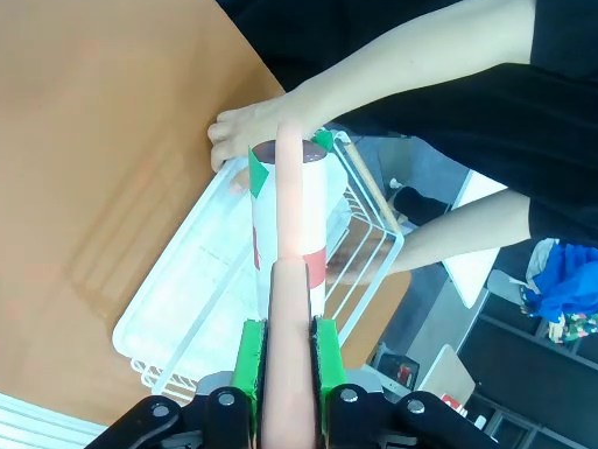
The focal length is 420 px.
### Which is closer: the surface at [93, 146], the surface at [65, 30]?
the surface at [65, 30]

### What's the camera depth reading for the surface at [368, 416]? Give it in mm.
roughly 101 mm

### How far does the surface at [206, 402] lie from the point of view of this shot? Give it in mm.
roughly 104 mm

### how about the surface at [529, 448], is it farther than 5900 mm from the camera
no

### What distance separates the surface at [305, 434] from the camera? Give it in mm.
roughly 110 mm

